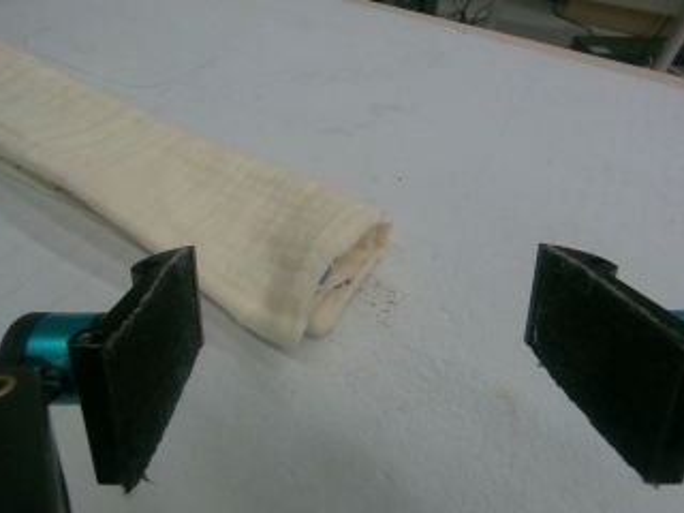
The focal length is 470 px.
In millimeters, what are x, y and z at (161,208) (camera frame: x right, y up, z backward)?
(-76, 20, -192)

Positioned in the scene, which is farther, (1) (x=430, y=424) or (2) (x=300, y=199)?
(2) (x=300, y=199)

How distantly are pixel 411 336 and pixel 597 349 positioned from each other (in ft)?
0.334

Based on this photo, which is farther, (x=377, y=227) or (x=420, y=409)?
(x=377, y=227)

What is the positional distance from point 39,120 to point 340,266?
174mm

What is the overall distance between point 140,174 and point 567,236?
202 mm

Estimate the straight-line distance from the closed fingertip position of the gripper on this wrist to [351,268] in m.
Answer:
0.082

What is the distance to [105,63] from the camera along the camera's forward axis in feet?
1.049

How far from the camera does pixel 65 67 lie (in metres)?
0.312

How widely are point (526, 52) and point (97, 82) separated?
1.054ft

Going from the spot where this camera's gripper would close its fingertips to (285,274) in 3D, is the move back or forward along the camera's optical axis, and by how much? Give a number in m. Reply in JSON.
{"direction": "forward", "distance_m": 0.058}

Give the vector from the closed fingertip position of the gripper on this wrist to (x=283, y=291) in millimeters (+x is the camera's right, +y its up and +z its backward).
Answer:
(-24, -6, -54)

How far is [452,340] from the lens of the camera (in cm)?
18.1

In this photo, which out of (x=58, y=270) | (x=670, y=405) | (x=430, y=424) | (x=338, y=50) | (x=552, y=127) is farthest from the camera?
(x=338, y=50)

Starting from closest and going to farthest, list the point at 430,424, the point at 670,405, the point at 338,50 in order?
the point at 670,405
the point at 430,424
the point at 338,50

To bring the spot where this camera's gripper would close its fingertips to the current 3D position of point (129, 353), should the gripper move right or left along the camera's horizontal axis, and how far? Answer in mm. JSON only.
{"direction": "left", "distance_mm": 35}

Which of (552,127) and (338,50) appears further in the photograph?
(338,50)

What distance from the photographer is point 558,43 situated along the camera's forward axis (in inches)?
80.54

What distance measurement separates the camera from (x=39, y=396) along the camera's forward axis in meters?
0.057

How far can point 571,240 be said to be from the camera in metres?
0.226

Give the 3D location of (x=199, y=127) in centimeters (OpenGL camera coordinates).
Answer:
(-8.4, 7.7, -27.1)

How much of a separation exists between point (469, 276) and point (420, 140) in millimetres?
107

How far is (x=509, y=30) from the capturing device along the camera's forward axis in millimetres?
2128

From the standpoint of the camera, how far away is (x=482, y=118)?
0.298 m

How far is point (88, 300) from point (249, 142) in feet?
0.416

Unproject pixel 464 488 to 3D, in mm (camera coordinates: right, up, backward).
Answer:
(38, -71, -144)

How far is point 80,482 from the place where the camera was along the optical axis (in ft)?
0.441
